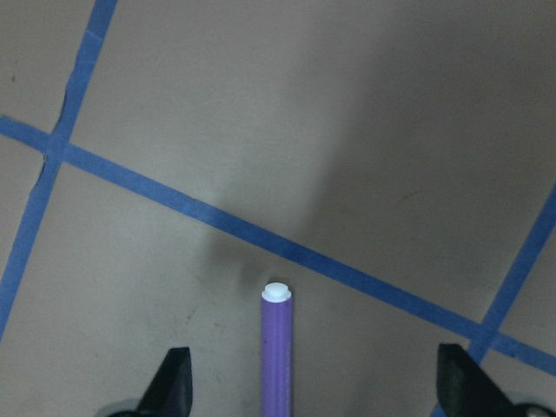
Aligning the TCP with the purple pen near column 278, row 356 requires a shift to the left.
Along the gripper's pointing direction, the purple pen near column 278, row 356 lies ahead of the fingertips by 44 millimeters.
